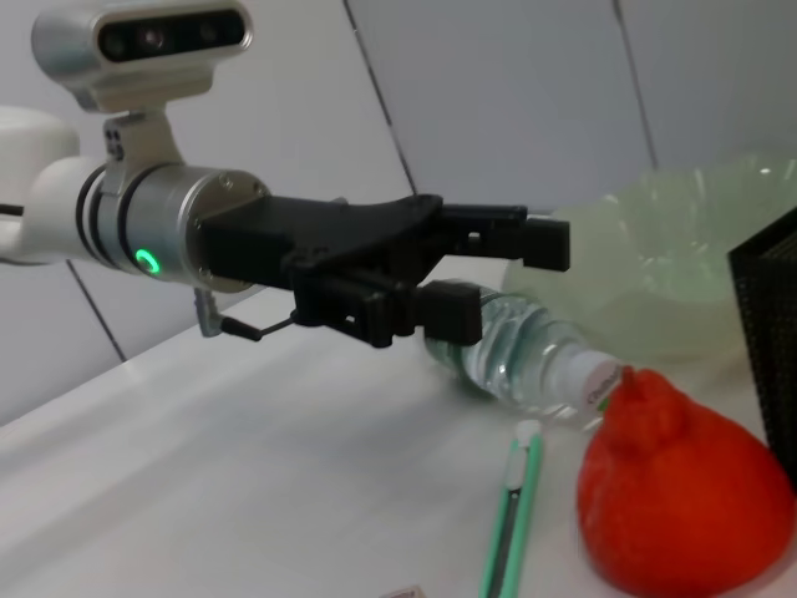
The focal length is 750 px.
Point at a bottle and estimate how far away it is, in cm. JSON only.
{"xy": [529, 355], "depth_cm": 41.7}
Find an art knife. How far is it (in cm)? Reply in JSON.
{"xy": [513, 503], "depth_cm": 36.8}
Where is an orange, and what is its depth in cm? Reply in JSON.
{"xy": [680, 492], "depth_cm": 27.0}
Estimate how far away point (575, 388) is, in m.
0.38
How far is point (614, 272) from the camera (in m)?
0.55
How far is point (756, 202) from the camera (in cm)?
52.0
